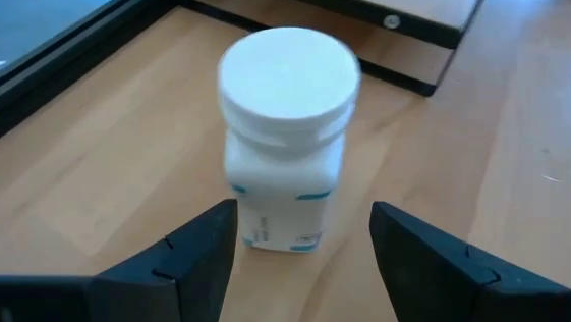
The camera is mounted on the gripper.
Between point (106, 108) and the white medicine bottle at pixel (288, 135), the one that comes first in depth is the white medicine bottle at pixel (288, 135).
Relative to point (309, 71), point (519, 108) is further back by 4.7 inches.
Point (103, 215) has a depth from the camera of 6.3 inches.
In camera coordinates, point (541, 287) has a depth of 2.2 inches.
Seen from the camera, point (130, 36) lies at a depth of 9.2 inches.
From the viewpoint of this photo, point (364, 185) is 6.8 inches away.
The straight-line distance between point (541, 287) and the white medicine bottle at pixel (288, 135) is 2.3 inches.
